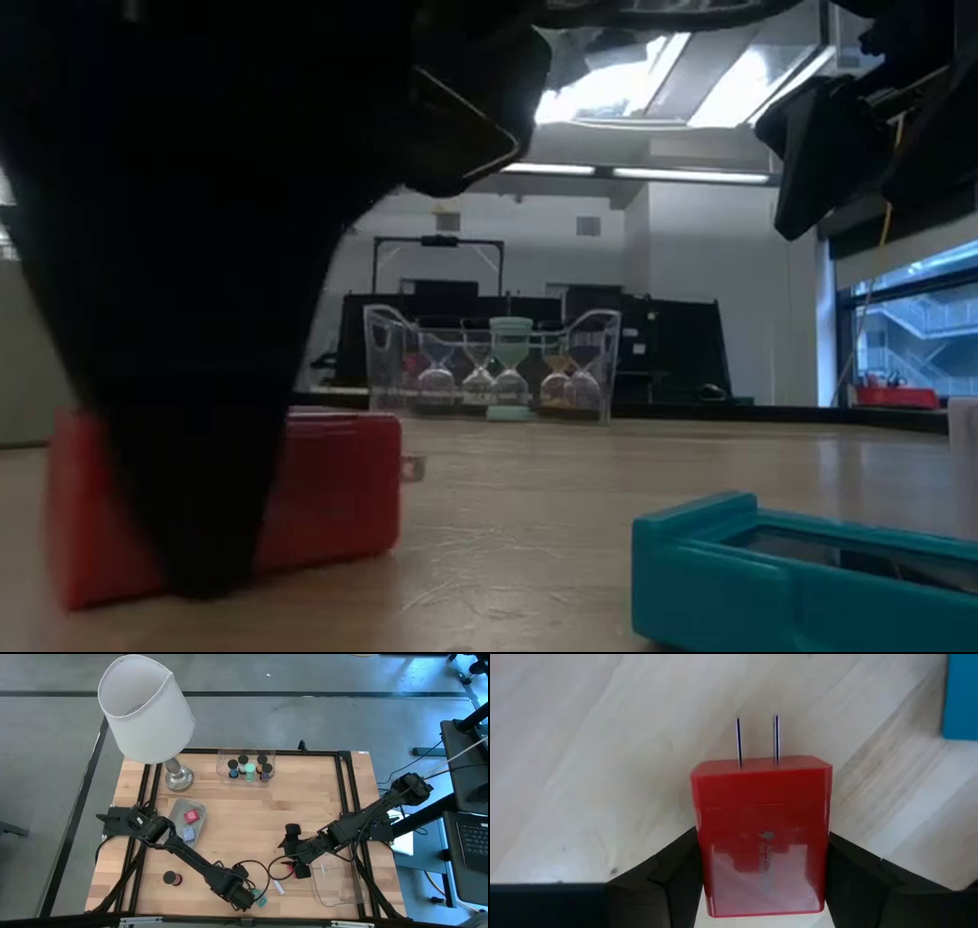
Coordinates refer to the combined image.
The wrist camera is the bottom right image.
Q1. Compare the spot at pixel (731, 777) with the spot at pixel (624, 760): which one is closer to the camera?
A1. spot at pixel (731, 777)

Q2. Compare the red plug block seen at (762, 837) with the spot at pixel (927, 773): which one is closer to the camera?
A2. red plug block seen at (762, 837)

Q3. Compare the spot at pixel (647, 864) with the spot at pixel (712, 715): which one is closer to the camera?
A3. spot at pixel (647, 864)

Q4. depth from camera for the spot at pixel (813, 714)
In centimeters, please. Number only.
A4. 9.5

Q5. For this image, determine the depth of the spot at pixel (767, 839). In centimeters, please. Number only.
A5. 8.1

